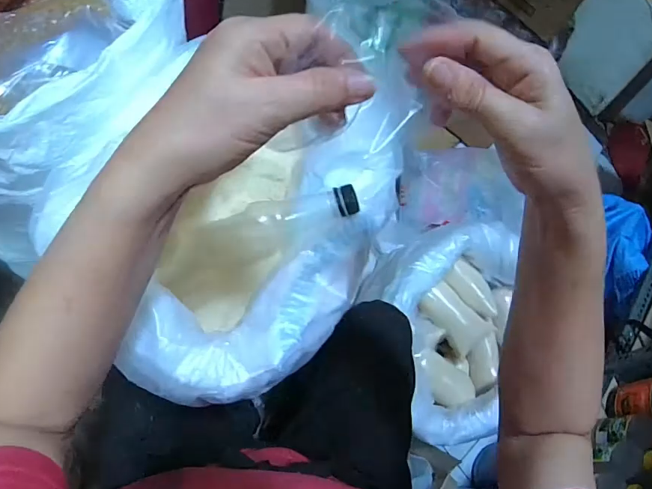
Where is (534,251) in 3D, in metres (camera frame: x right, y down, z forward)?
(0.135, 0.003, 0.273)

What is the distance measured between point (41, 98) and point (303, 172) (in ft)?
0.90

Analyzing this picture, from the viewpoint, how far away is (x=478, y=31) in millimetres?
207

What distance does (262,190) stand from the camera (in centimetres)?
51.0

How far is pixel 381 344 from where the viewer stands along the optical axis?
0.60m

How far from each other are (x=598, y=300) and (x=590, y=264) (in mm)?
32

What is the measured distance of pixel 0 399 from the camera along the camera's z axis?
21.4cm

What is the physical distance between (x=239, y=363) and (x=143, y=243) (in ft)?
0.55

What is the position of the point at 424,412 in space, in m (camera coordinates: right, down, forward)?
(0.158, 0.248, 0.657)

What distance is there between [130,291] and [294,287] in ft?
0.68

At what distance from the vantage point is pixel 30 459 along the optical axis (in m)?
0.20

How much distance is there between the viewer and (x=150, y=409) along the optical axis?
1.511ft

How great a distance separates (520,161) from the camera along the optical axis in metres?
0.22

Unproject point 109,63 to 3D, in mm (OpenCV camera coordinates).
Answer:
(-186, -168, 360)

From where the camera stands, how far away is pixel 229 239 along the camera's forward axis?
1.626 feet

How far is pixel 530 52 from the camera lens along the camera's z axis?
204 millimetres

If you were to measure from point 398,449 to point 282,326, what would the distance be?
253mm
